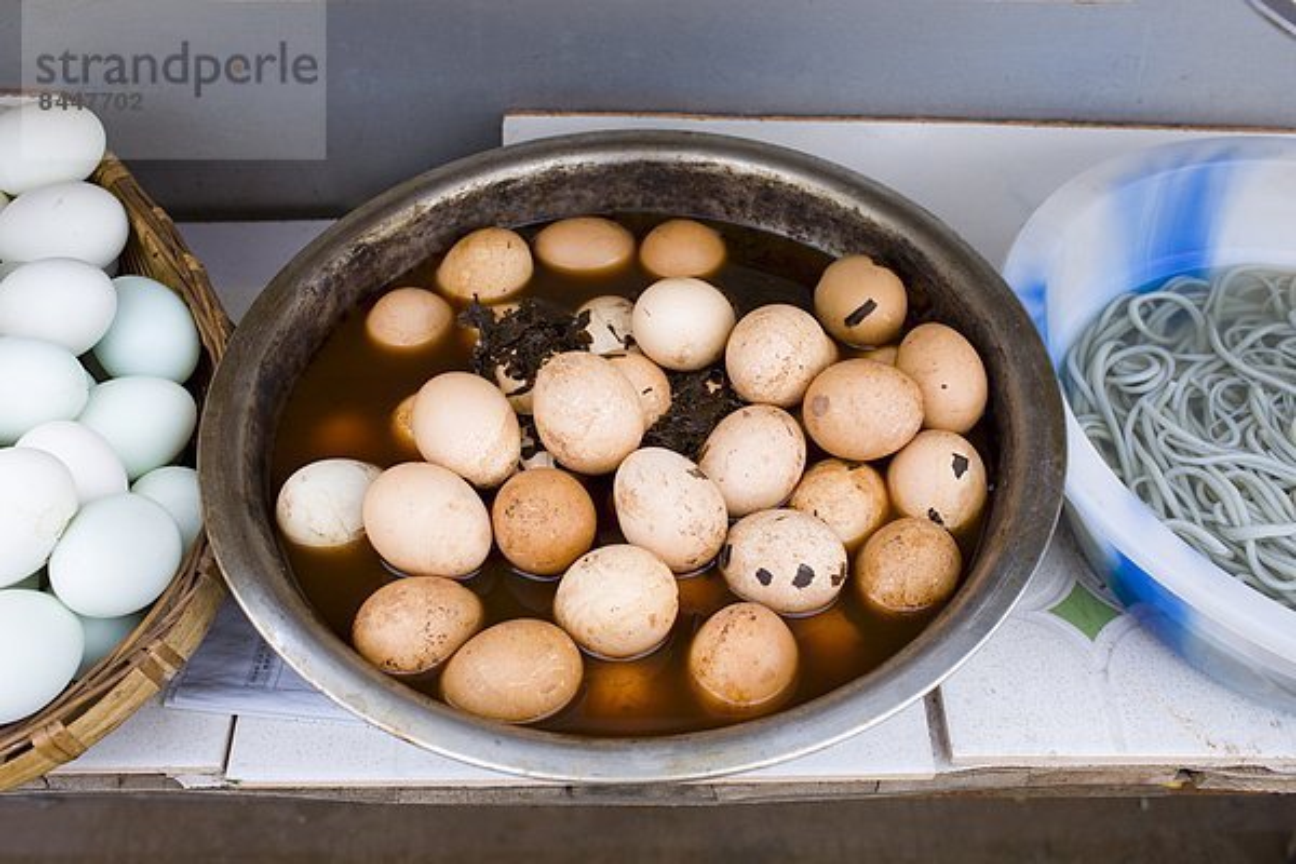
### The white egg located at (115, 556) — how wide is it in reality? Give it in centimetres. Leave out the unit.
4.5

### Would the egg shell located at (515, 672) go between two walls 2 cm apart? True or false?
false

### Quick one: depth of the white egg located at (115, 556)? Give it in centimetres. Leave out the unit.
76.2

